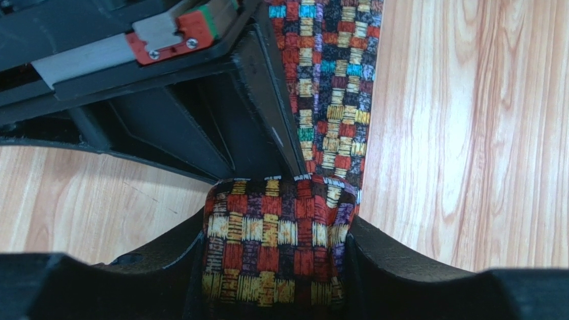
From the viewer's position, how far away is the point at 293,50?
0.488ft

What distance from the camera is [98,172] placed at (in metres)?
0.162

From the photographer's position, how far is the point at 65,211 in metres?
0.161

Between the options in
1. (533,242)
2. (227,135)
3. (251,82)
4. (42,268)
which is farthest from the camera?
(533,242)

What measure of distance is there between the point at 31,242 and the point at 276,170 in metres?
0.131

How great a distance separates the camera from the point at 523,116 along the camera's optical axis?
15.7 cm

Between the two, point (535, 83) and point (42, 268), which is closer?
point (42, 268)

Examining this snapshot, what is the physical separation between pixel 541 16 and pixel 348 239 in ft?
0.515

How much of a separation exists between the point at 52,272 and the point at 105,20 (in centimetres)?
5.9

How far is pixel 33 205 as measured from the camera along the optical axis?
161mm

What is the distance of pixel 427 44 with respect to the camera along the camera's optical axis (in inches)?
6.40

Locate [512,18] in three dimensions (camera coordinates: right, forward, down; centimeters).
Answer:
(11.2, 16.2, -7.0)

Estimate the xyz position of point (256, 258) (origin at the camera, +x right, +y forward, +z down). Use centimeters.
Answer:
(-0.9, 10.8, 3.2)

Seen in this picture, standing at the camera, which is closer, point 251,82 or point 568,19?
point 251,82

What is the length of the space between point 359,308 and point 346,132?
8.2 cm

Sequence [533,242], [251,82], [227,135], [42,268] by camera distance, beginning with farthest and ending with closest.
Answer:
[533,242]
[227,135]
[251,82]
[42,268]

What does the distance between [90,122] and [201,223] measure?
5.0 cm

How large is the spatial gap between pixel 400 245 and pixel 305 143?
6.9 cm

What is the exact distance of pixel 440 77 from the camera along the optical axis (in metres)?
0.161

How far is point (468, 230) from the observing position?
6.02 inches

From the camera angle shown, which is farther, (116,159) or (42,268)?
(116,159)

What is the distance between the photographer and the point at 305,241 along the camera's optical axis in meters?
0.110

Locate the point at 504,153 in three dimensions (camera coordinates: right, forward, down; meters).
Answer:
(0.104, 0.156, -0.003)
